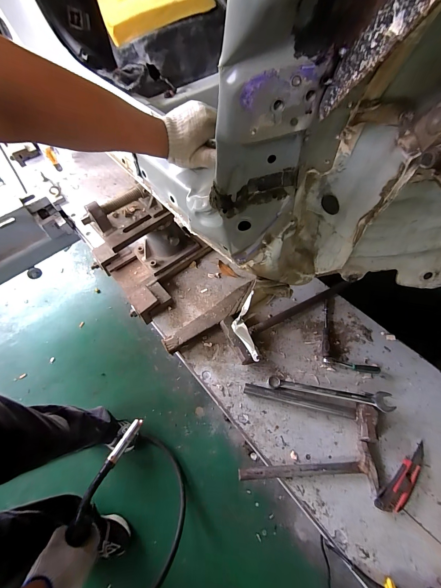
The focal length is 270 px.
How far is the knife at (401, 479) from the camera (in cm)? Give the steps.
Edges: (423, 443), (375, 507)
Actual size across the view ≈ 17.3 cm
Size in the image = √((423 − 375)² + (507 − 443)²) = 80 px
Distance from the camera = focal length × actual size / size in the image = 270 × 17.3 / 80 = 58.4 cm
